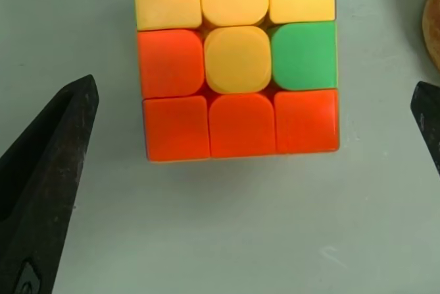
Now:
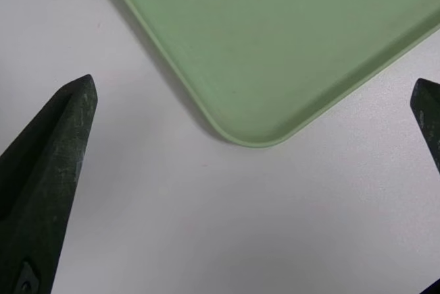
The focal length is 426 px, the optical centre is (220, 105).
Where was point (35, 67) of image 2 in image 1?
out of view
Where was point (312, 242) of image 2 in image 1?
out of view
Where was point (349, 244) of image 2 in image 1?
out of view
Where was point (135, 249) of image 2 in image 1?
out of view
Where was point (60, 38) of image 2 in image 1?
out of view
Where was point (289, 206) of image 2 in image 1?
out of view
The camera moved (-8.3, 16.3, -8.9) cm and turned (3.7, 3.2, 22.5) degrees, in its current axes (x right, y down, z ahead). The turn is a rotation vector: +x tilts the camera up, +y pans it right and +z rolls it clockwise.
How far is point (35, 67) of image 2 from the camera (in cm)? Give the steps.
In image 1: out of view, so can't triangulate
Depth by eye ~ 25.2 cm
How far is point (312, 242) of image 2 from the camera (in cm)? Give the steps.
In image 1: out of view, so can't triangulate
Depth by eye ~ 27.2 cm
